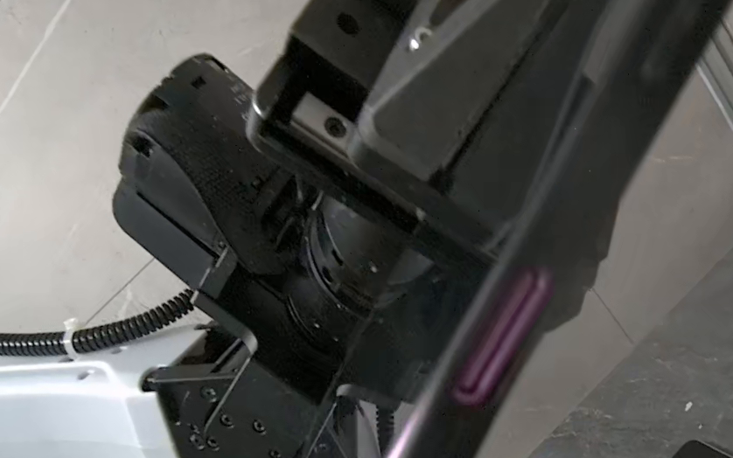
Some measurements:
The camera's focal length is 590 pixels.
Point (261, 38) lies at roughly 696 millimeters from the camera.
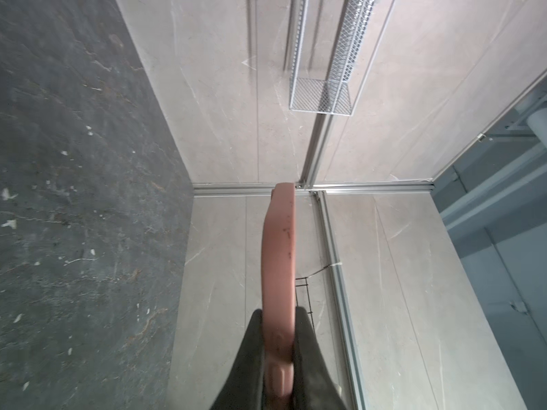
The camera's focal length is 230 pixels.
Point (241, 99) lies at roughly 561 millimeters from the camera.
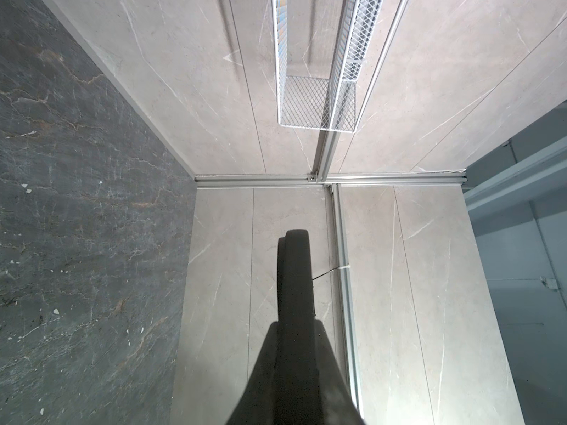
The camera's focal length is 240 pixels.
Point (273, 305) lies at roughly 743 millimeters from the camera.
